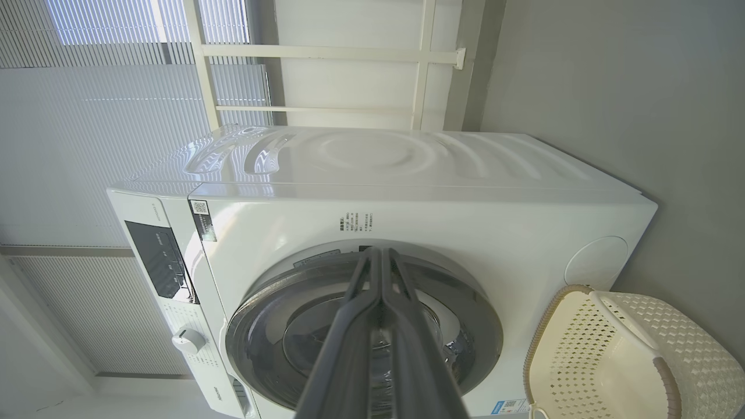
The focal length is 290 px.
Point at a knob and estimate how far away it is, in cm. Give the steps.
Position in the image: (187, 339)
Edges: (178, 330), (198, 351)
Span in the image = sqrt((198 - 178)**2 + (351 - 330)**2) = 29 px
Real span ~ 4.9 cm
Depth = focal length * real span / span in the image = 290 * 4.9 / 29 = 49.0 cm
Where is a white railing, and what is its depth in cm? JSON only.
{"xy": [425, 57], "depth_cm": 103.5}
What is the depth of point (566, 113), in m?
0.651
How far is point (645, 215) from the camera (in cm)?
42.1
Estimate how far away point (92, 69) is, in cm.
108.1
